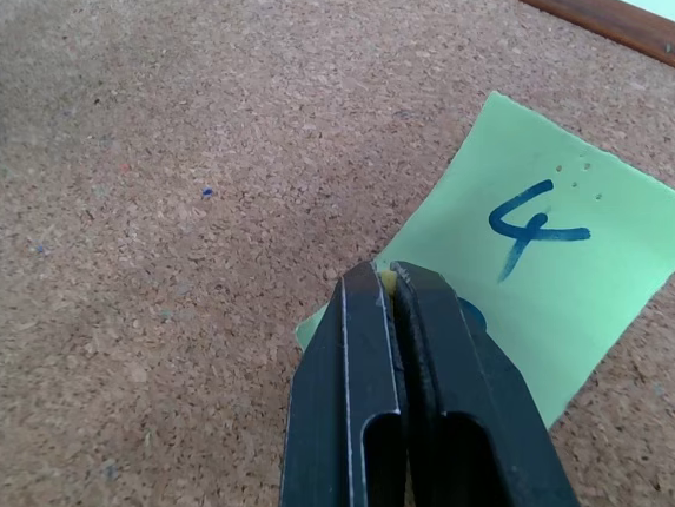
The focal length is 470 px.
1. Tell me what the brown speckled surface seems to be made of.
It seems to be made of cork.
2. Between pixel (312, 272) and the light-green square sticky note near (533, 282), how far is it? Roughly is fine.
around 5 centimetres
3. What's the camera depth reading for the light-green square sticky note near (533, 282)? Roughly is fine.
around 10 centimetres
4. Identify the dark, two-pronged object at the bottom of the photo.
It looks like the jaws of a gripper.
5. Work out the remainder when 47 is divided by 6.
The remainder is 5.
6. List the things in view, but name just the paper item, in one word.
Note
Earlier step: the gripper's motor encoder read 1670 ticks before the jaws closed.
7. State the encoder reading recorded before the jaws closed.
1670 ticks
